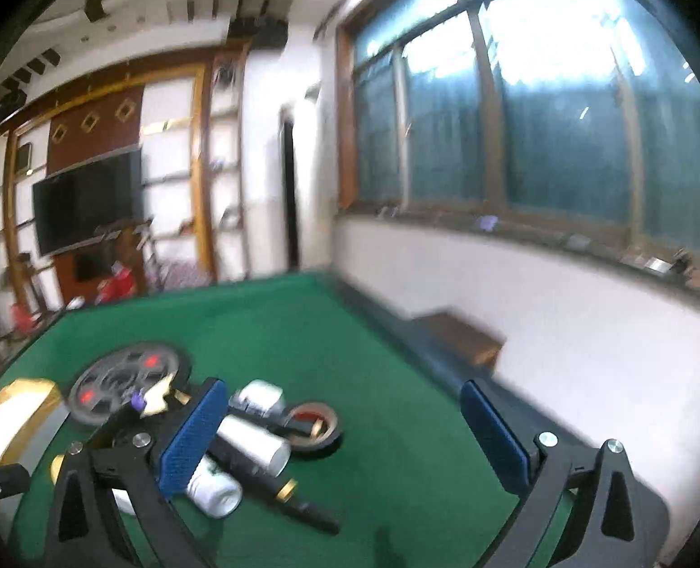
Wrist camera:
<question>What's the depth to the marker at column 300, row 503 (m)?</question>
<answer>0.14 metres.</answer>
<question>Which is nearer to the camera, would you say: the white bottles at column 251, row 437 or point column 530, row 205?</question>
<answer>The white bottles at column 251, row 437.</answer>
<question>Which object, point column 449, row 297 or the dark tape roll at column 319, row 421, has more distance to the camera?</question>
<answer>Point column 449, row 297.</answer>
